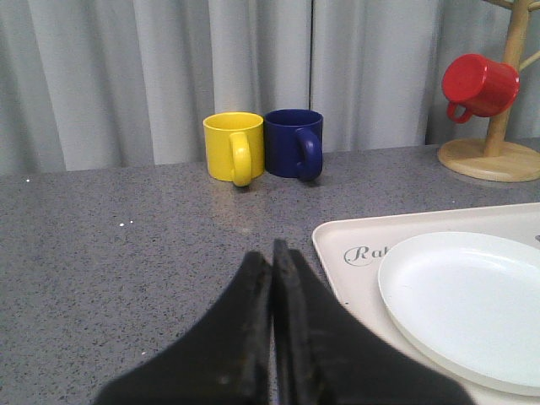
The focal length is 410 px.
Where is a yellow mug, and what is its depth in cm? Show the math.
Position in the image: (233, 134)
Endpoints: (206, 149), (262, 148)
Apparent size = sqrt((262 - 206)**2 + (149 - 148)**2) = 56 px
True size ~ 8.3 cm
Depth = focal length * true size / apparent size = 410 * 8.3 / 56 = 60.8 cm
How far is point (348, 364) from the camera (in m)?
0.07
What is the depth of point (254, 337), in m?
0.07
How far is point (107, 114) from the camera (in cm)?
64.7
